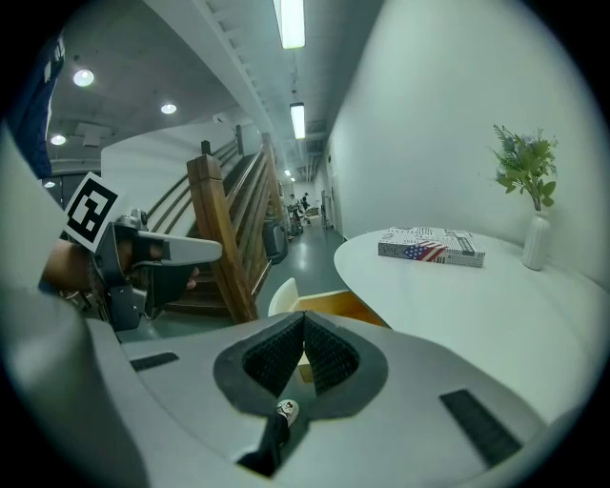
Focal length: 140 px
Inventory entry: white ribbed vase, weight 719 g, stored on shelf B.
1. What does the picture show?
A fisheye view over a gripper shows a white table by a wall, with a wooden staircase and a long corridor beyond.
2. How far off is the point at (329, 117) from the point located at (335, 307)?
approx. 3.15 m
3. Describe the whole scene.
A gripper with dark jaws fills the bottom of a fisheye view, beside a white table holding a patterned box and a vase of greenery. On the left, a hand holds another device with a black-and-white marker, in front of a wooden staircase. A corridor with ceiling lights runs off into the background.
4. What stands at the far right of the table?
A white vase with leafy stems
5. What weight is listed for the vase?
The vase is listed at 719 g.
